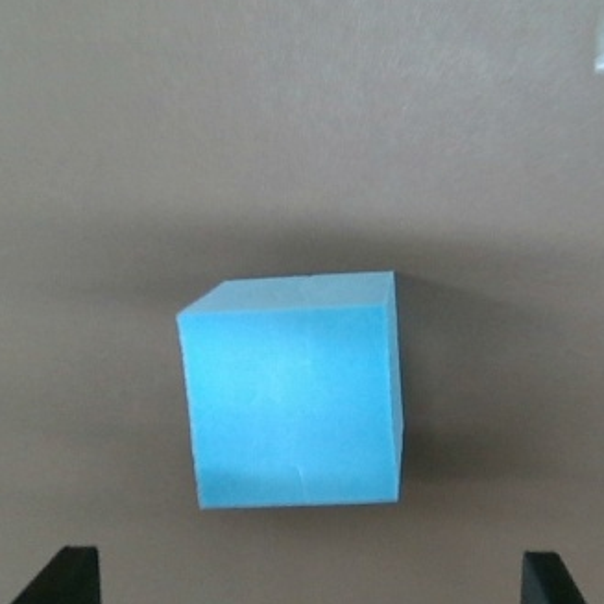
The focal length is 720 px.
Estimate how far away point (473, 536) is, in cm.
27.9
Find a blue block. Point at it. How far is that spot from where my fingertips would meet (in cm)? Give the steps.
Where the fingertips would meet: pixel (313, 565), depth ~ 16.4 cm
Blue block: pixel (292, 386), depth ~ 20.1 cm
Forward = object depth - fingertip depth = 20.1 - 16.4 = 3.7 cm
Right of the fingertips ~ -0.8 cm
Down from the fingertips ~ -3.6 cm
Straight-line distance = sqrt(forward**2 + right**2 + down**2) = sqrt(3.7**2 + (-0.8)**2 + (-3.6)**2) = 5.2 cm
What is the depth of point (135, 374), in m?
0.273
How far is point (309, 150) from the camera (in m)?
0.250
